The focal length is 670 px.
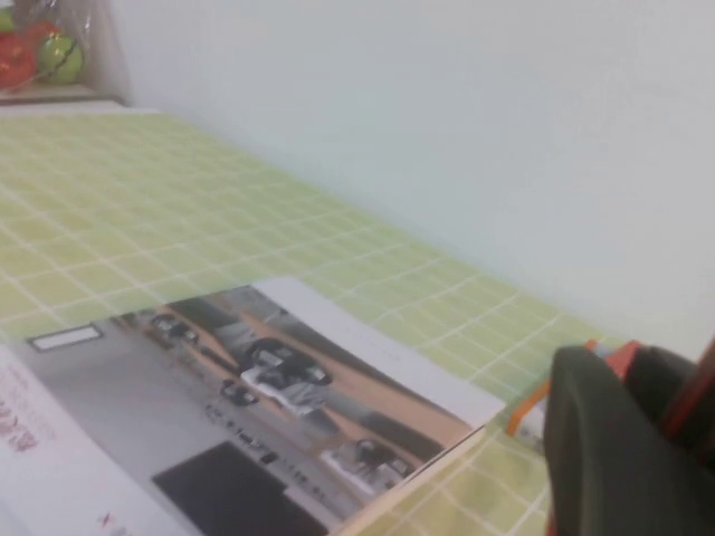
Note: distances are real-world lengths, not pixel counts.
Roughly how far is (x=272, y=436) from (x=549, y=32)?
47.2 cm

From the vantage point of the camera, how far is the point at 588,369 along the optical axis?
0.098 m

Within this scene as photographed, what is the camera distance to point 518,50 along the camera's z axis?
2.168ft

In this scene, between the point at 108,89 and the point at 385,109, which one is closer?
the point at 385,109

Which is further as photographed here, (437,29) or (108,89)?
(108,89)

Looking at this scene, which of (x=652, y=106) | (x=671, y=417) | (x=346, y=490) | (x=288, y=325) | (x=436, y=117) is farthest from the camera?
(x=436, y=117)

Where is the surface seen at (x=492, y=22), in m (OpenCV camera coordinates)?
(0.141, -0.250, 0.671)

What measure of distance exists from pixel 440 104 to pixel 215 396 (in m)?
0.461

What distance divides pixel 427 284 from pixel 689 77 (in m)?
0.296

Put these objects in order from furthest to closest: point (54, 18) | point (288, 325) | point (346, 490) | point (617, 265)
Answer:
point (54, 18)
point (617, 265)
point (288, 325)
point (346, 490)

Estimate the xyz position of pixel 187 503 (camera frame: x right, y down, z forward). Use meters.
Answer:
(-0.075, 0.106, 0.317)

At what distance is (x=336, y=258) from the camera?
69.5cm

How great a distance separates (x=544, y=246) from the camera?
0.705 metres

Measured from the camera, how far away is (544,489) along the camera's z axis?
1.429 feet

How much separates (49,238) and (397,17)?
42.6cm

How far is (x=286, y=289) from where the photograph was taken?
0.541 metres

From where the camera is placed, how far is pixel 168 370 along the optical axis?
0.407 meters

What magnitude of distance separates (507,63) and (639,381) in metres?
0.632

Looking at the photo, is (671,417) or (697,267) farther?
(697,267)

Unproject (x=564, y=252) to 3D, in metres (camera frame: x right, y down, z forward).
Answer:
(0.220, -0.023, 0.692)

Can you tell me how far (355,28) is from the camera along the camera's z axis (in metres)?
0.776

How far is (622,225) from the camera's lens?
0.645 metres

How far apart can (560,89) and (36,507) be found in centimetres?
55.9
